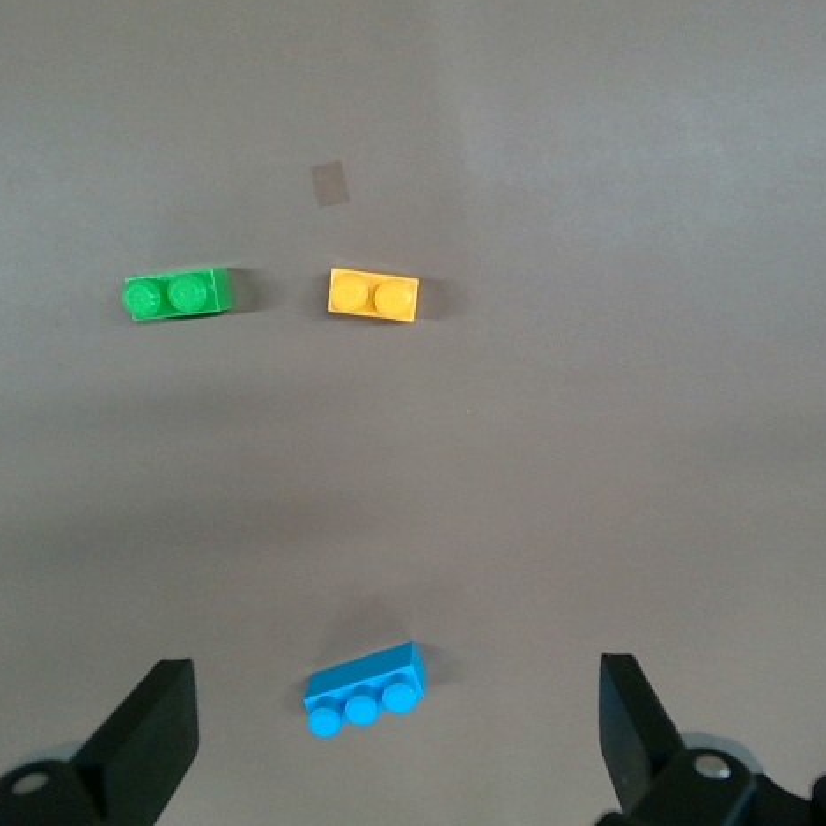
Prompt: Is the green brick seen at (180,296) beyond where the jaws end up after a 40 cm advance along their pointing direction?
a) Yes b) No
Response: b

Prompt: To center the gripper on the green brick seen at (180,296), go left or right?
a) right b) left
Response: b

Prompt: Is the blue brick seen at (365,689) less than 70 cm away from the gripper tips or not?
a) Yes b) No
Response: a

